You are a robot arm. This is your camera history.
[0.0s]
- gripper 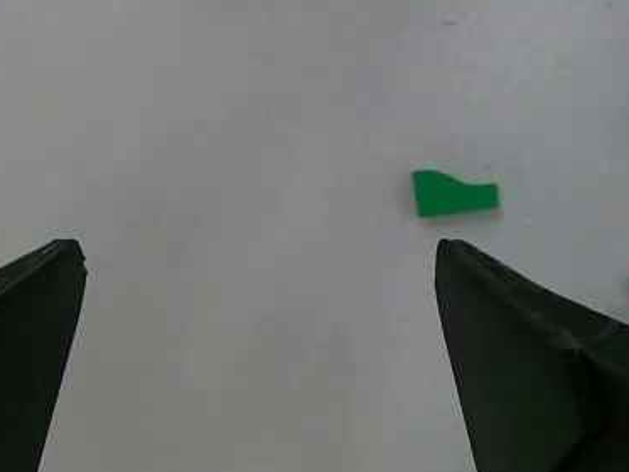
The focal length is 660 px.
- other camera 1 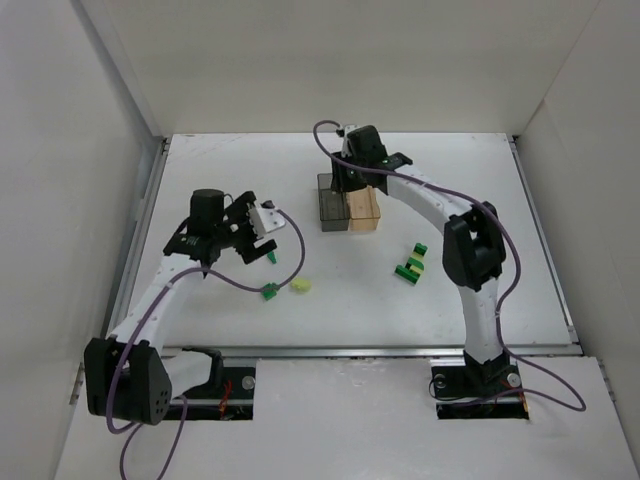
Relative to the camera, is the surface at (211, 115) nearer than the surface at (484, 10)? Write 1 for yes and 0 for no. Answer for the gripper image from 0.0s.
0
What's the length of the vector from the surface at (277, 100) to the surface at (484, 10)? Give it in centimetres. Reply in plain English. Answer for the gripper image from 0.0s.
~9.8 centimetres
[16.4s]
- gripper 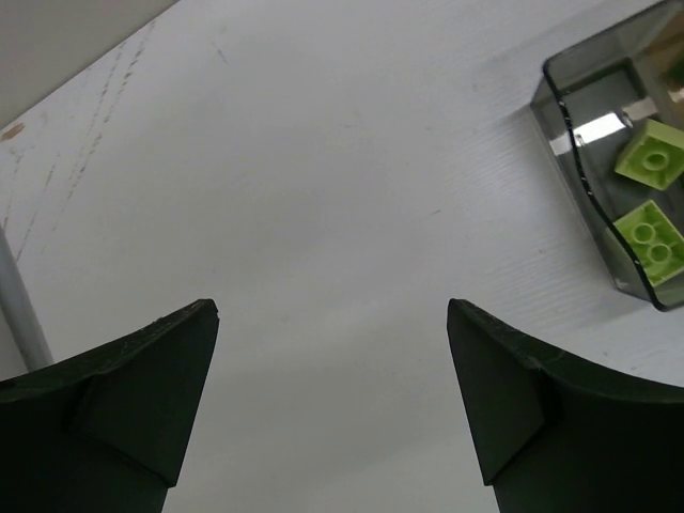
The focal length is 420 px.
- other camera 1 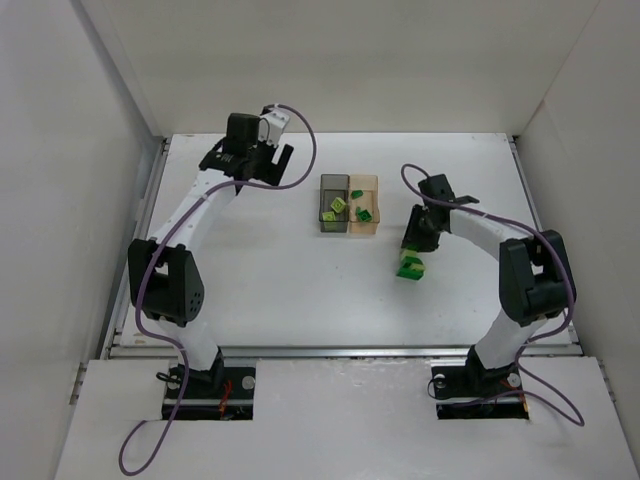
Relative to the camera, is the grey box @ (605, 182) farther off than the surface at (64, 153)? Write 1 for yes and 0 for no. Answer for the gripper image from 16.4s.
0
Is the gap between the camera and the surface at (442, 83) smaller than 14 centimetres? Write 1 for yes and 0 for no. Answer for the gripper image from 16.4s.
0
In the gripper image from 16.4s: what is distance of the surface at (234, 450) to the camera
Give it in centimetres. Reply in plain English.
Roughly 36.8 centimetres from the viewpoint.
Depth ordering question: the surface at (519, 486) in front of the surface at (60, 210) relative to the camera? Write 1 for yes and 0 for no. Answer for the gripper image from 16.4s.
1
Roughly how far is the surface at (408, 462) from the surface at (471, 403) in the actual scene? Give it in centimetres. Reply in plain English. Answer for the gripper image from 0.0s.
It's about 17.0 centimetres.
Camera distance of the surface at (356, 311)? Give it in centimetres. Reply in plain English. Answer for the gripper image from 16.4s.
The surface at (356, 311) sits about 33.8 centimetres away.
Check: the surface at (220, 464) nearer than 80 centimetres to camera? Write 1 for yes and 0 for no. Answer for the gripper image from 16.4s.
1
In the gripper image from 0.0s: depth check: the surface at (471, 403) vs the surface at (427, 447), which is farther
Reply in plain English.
Looks like the surface at (427, 447).
